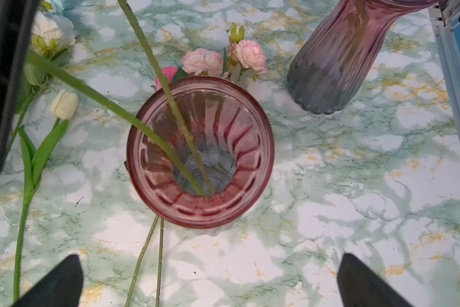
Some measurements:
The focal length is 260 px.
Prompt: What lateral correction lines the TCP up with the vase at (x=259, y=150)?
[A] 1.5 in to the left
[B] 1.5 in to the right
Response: [B] 1.5 in to the right

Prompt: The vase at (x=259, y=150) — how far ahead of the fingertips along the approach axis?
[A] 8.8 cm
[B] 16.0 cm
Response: [A] 8.8 cm

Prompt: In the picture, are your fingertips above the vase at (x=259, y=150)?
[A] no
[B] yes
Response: [A] no

